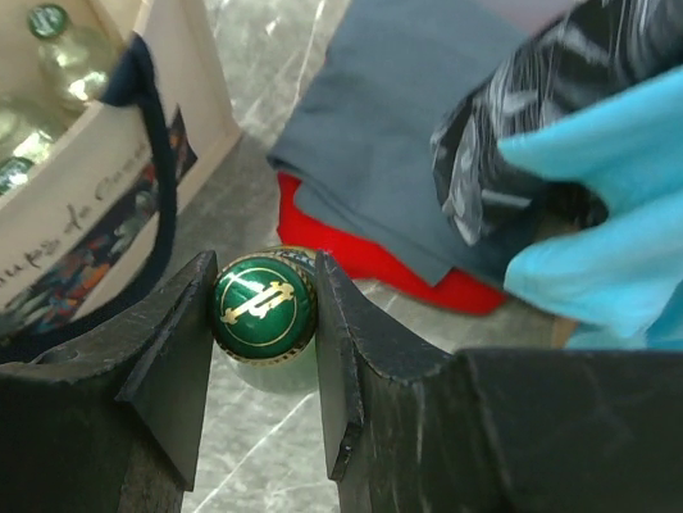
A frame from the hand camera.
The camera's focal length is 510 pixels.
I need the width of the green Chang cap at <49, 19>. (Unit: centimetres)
2.7
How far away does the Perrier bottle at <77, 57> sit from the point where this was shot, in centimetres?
36.0
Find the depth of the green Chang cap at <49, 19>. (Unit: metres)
0.337
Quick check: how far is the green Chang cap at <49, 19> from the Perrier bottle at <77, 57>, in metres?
0.031
